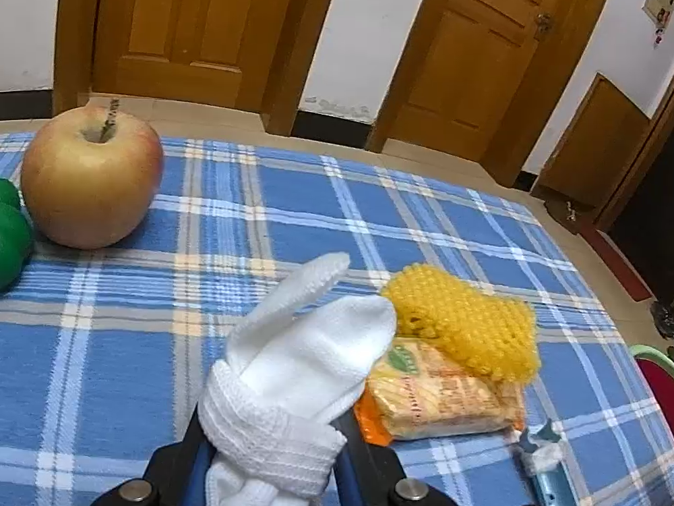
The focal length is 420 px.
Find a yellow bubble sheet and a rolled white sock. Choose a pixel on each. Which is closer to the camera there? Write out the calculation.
Yellow bubble sheet: pixel (466, 324), depth ≈ 16.8 cm
Rolled white sock: pixel (297, 372), depth ≈ 10.3 cm
Depths: 10.3 < 16.8
Closer: rolled white sock
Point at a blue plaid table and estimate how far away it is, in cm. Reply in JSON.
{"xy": [15, 372], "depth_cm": 13.4}
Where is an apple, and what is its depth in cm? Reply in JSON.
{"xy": [93, 176], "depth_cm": 15.2}
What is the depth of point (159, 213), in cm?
21.6
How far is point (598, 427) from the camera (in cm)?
18.9
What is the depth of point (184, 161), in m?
0.260
